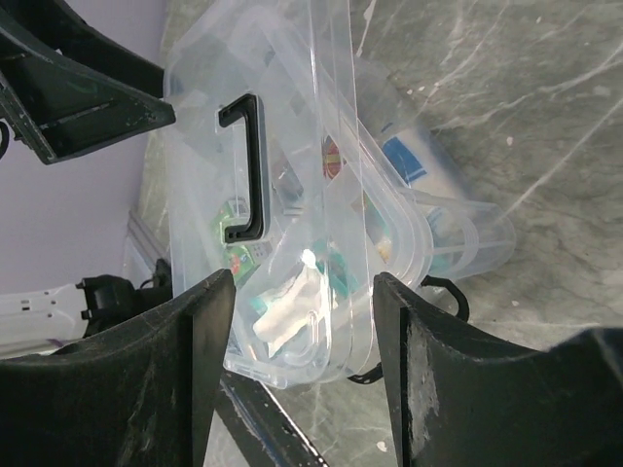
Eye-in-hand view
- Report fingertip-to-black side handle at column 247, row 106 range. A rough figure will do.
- The fingertips are 105 millimeters from the black side handle at column 247, row 106.
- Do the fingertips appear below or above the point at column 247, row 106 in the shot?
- The fingertips appear below the point at column 247, row 106 in the shot.
